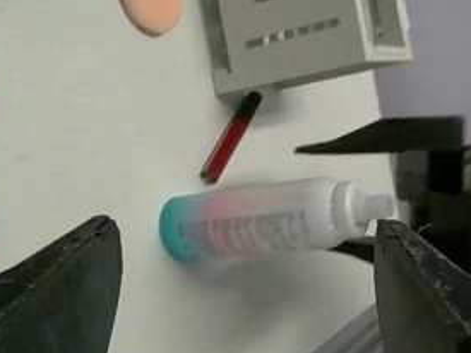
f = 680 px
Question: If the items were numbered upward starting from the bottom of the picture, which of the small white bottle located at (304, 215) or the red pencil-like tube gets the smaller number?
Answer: the small white bottle

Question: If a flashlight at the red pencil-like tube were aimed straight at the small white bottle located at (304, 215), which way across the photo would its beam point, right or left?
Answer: right

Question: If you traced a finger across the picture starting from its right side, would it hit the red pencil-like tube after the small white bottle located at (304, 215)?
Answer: yes

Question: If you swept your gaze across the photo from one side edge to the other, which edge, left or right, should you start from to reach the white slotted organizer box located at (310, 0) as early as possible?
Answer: right

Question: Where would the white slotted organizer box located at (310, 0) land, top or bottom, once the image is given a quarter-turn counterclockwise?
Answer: top

